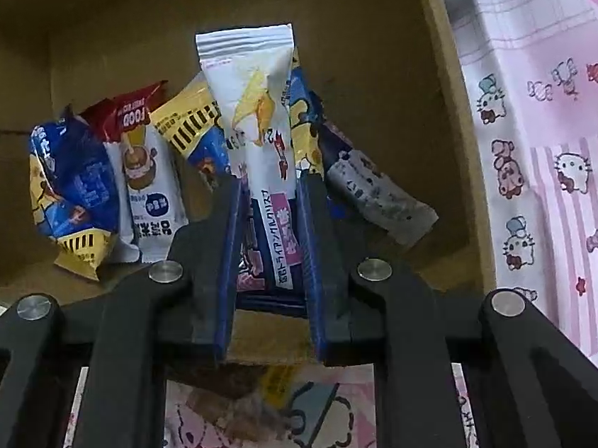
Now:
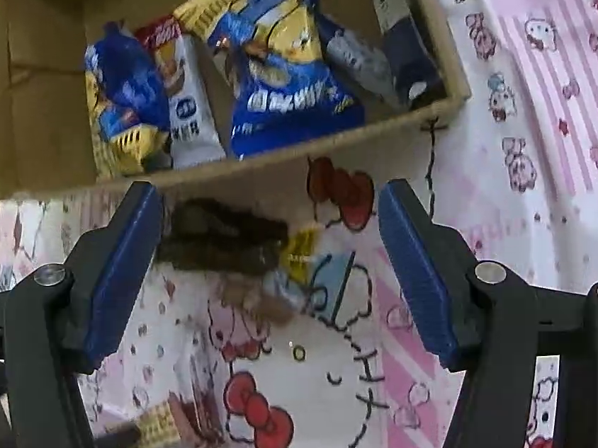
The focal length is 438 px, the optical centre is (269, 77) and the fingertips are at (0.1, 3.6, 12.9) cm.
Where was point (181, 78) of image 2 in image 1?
[152, 170]
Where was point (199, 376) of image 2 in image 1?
out of view
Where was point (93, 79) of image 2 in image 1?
[39, 166]
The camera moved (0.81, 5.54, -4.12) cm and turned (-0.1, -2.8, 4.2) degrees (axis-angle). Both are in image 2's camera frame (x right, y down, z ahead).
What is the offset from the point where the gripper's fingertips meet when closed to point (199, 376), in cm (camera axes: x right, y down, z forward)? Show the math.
Same point in image 1: out of view, so can't triangulate
Depth ≈ 21.0 cm
Right of the camera ≈ -4.1 cm
Down from the camera ≈ 17.5 cm
Offset = (right, down, depth) - fingertips = (-4.1, 17.5, 21.0) - (0.1, 3.6, 12.9) = (-4.2, 13.9, 8.1) cm
Between the fingers? no
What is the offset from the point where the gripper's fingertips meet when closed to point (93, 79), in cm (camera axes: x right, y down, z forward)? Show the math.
Same point in image 1: (39, 166)
Lens distortion: too large to triangulate
Depth ≈ 26.6 cm
Right of the camera ≈ -11.3 cm
Down from the camera ≈ 0.1 cm
Offset = (right, down, depth) - fingertips = (-11.3, 0.1, 26.6) - (0.1, 3.6, 12.9) = (-11.4, -3.5, 13.7) cm
Between the fingers? no
